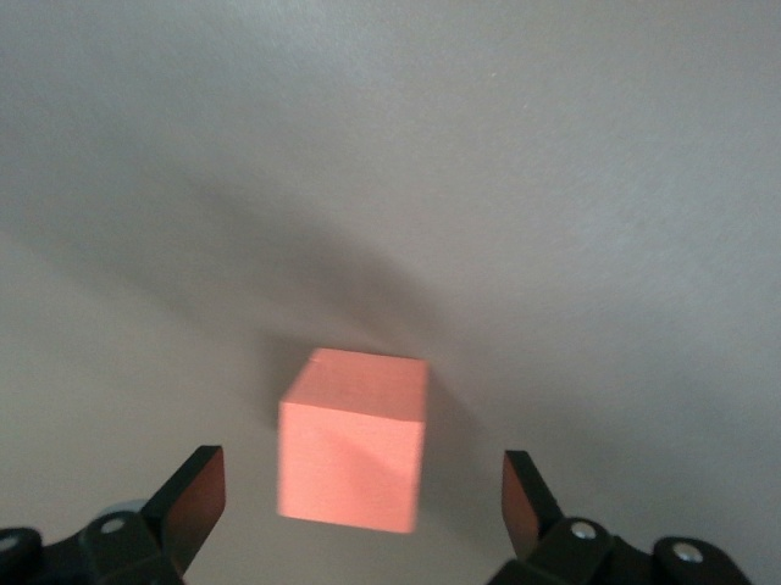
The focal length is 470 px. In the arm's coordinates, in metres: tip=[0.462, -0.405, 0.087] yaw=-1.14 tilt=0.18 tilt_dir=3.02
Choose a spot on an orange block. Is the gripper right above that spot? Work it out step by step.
Orange block: at (354, 408)
Spot straight below the gripper: (373, 442)
Error right in the picture ≈ -0.008 m
Error up in the picture ≈ 0.012 m
Picture right, in the arm's axes = (cos(yaw), sin(yaw)) = (cos(-1.14), sin(-1.14)) = (0.418, -0.909)
Picture up, in the arm's axes = (-sin(yaw), cos(yaw)) = (0.909, 0.418)
Move = error right × picture right + error up × picture up = -0.008 × (0.418, -0.909) + 0.012 × (0.909, 0.418) = (0.008, 0.012) m
Target = tip + move = (0.462, -0.405) + (0.008, 0.012) = (0.470, -0.393) m
Length of the move = √(0.008² + 0.012²) = 0.014 m
Lined up (within 0.02 m)? 0.014 < 0.02, so yes
